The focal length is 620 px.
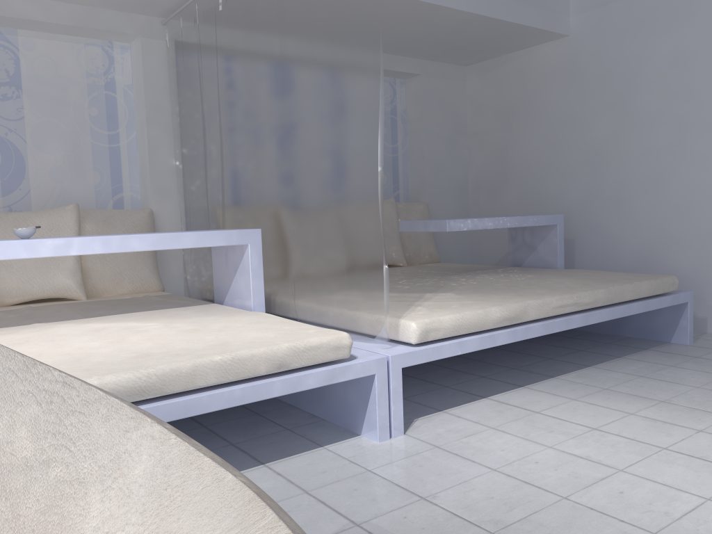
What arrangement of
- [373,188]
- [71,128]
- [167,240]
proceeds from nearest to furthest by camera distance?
[373,188] < [167,240] < [71,128]

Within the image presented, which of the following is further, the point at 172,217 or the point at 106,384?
the point at 172,217

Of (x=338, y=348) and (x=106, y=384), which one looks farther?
(x=338, y=348)

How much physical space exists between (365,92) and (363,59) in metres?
0.12

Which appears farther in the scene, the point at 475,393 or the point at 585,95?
the point at 585,95

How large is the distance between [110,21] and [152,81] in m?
0.38

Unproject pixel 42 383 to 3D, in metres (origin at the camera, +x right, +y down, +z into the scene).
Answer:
(-0.43, 0.16, 0.84)

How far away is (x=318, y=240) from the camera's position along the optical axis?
2505 millimetres

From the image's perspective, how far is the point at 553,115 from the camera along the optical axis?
4512mm

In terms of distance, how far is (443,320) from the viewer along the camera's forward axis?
2.33 m

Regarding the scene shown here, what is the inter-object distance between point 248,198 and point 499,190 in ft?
8.73

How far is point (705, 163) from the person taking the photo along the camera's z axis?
3692 mm

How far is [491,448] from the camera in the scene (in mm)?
2062

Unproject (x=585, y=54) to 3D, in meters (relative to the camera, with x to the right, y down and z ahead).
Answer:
(1.59, -1.47, 4.27)

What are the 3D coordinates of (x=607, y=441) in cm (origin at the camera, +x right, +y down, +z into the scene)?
(85, 59, 209)

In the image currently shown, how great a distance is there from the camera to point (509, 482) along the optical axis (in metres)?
1.80

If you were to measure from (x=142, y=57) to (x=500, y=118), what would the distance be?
2.73m

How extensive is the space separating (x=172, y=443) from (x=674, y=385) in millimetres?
2515

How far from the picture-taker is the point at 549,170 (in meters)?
4.58

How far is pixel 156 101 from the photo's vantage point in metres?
3.65

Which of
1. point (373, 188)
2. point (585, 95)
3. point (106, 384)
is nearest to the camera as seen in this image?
point (106, 384)

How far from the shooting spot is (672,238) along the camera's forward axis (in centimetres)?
389

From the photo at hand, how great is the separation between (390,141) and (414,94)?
426mm
